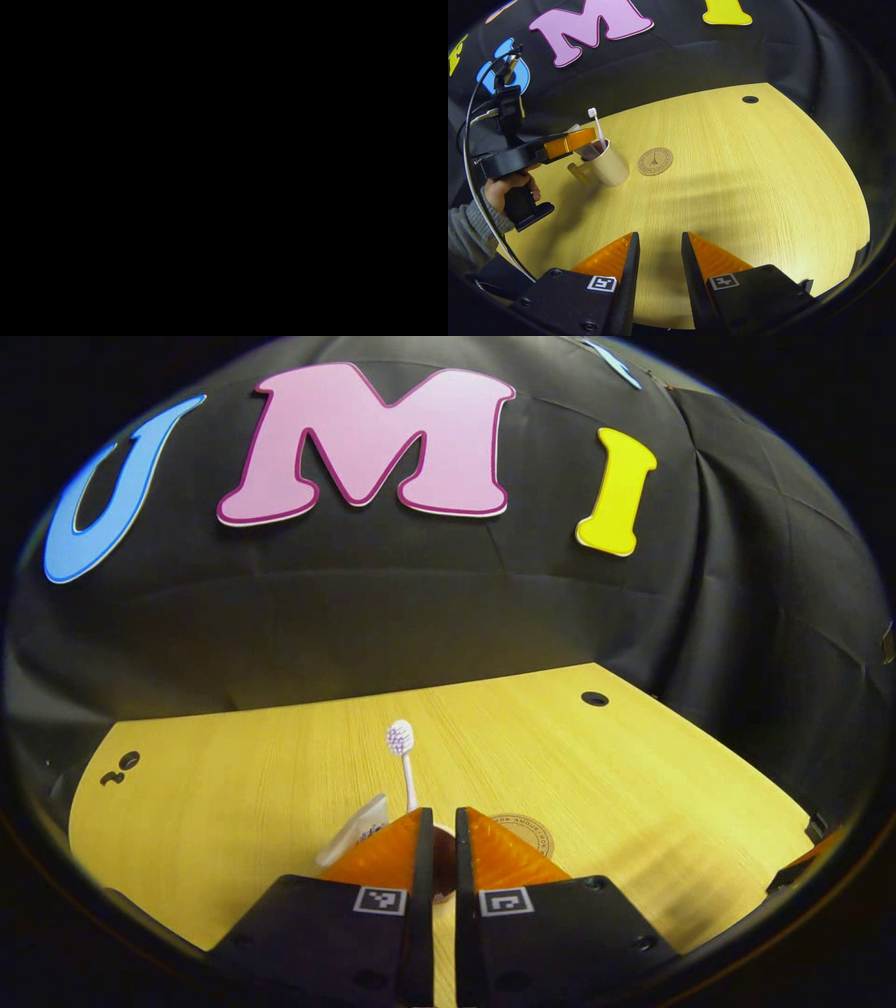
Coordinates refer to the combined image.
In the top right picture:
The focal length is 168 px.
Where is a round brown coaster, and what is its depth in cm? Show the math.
Pixel: (655, 161)
Endpoints: (639, 170), (671, 152)
Size in the image = sqrt((671 - 639)^2 + (170 - 152)^2) = 37 px
Physical size: about 9.1 cm
Depth = focal length * physical size / size in the image = 168 * 9.1 / 37 = 41.3 cm
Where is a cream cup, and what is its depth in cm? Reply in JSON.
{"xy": [608, 165], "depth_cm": 36.0}
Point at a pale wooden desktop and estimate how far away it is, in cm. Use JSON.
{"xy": [740, 178], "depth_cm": 28.2}
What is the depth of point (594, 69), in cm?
47.3
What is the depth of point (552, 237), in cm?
33.1
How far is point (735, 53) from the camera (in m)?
0.416
